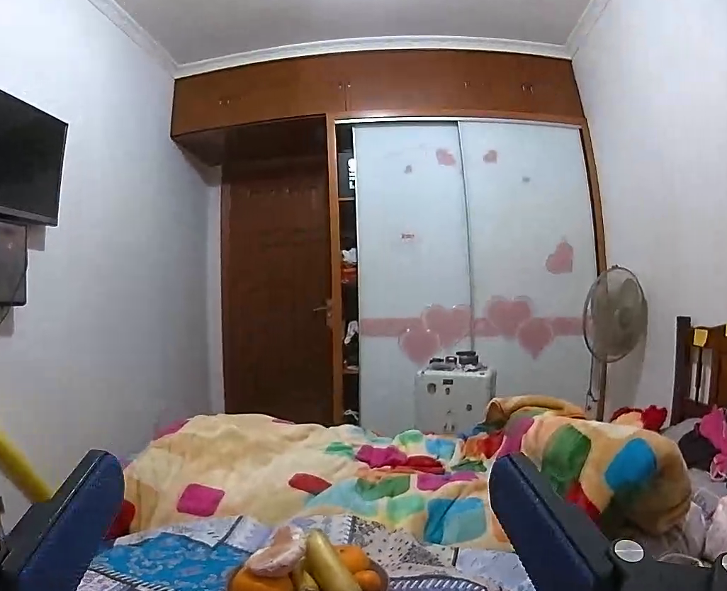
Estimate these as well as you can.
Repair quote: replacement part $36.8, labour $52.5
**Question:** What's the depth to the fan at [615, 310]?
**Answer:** ~175 centimetres

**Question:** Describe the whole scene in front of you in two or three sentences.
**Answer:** You are looking across a bedroom from over a bed covered with a colourful patterned blanket, with some fruit close to your gripper. At the back are a brown wooden door and a wardrobe with white sliding doors decorated with pink hearts. A fan stands on the right, and a dark screen hangs on the left wall.

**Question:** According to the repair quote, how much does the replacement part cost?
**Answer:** $36.8

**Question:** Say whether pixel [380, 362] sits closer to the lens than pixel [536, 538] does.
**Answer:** no

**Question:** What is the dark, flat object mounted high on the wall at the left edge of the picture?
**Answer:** It is a flat-screen television.

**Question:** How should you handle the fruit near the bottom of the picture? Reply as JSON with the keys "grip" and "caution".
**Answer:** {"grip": "gentle, one piece at a time", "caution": "avoid squeezing or bruising the fruit, and do not knock the other pieces out of place"}

